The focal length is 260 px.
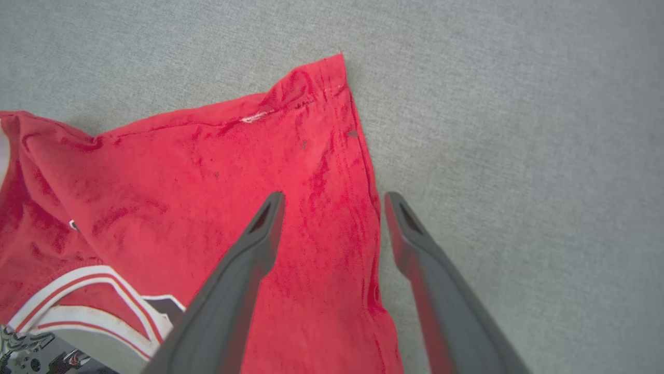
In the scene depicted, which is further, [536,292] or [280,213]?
[536,292]

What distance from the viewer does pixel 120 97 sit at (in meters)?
0.211

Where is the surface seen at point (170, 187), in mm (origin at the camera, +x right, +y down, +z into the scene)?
(-124, 3, 193)

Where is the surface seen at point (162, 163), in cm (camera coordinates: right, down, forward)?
(-13.3, -1.6, 19.7)

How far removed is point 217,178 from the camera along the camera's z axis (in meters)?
0.194

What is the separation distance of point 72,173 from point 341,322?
220mm

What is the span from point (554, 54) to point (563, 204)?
0.121m

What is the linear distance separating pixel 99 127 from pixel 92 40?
0.086 metres

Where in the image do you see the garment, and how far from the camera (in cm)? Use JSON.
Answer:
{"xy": [181, 182], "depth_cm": 19.4}

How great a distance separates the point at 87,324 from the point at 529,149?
0.379 meters

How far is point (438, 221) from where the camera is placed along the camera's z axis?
18.3 centimetres

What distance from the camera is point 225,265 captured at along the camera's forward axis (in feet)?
0.230

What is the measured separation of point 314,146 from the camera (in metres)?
0.189

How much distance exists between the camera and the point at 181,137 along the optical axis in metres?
0.199

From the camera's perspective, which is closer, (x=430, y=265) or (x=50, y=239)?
(x=430, y=265)

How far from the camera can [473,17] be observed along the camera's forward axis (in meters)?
0.203

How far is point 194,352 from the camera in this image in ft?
0.172
